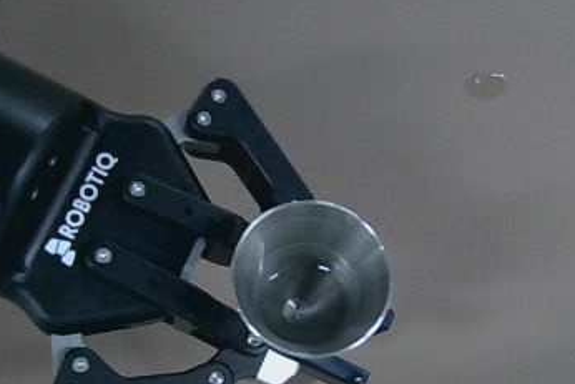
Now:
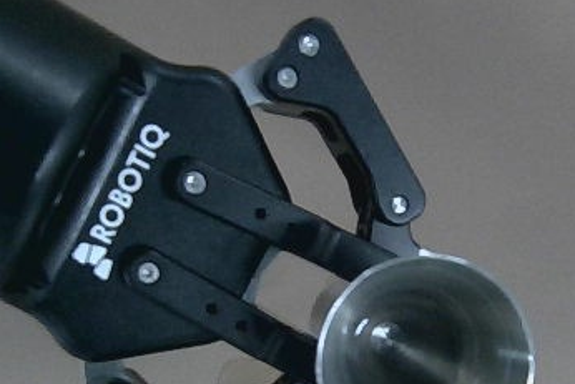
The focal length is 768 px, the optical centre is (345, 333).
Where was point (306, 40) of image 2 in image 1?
[216, 93]
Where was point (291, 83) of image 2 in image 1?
[207, 122]
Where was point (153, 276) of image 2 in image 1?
[107, 259]
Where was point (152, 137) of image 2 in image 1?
[105, 161]
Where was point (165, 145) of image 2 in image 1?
[115, 167]
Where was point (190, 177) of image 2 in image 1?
[134, 184]
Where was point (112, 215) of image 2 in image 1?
[75, 217]
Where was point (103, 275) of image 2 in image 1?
[69, 262]
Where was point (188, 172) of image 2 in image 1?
[132, 181]
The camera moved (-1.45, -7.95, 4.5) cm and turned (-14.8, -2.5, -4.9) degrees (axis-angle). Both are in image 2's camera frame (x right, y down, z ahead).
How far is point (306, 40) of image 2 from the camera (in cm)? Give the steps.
In image 1: (216, 93)
Lens distortion: small
Without the rotation = (216, 93) rotated by (14.8, 2.5, 4.9) degrees = (269, -158)
Shift in y = -158 − 40 = -198 px
Pixels from centre = -158 − 333 = -491 px
Depth = (focal length × move down − pixels from centre × move ahead) ÷ shift = (768 × (-7.95) − (-491) × 4.5) ÷ (-198) = (-6105.6 − (-2209.5)) ÷ (-198) = -3896.1 ÷ (-198) = 19.7 cm
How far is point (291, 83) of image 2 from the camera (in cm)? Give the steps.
In image 1: (207, 122)
Lens distortion: small
Without the rotation = (207, 122) rotated by (14.8, 2.5, 4.9) degrees = (257, -122)
Shift in y = -122 − 83 = -205 px
Pixels from centre = -122 − 333 = -455 px
Depth = (focal length × move down − pixels from centre × move ahead) ÷ shift = (768 × (-7.95) − (-455) × 4.5) ÷ (-205) = (-6105.6 − (-2047.5)) ÷ (-205) = -4058.1 ÷ (-205) = 19.8 cm
